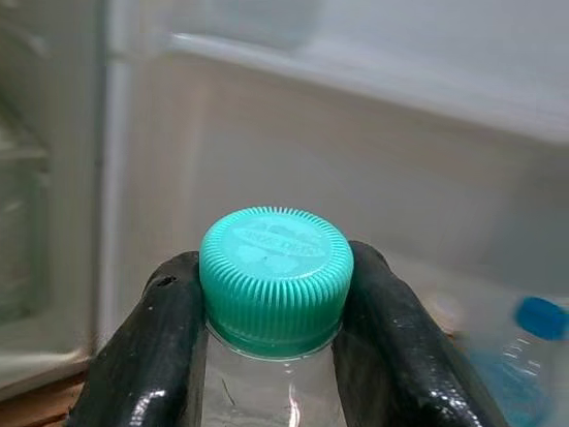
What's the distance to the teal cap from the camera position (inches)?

About 3.0 inches.

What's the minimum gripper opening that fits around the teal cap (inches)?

About 1.1 inches.

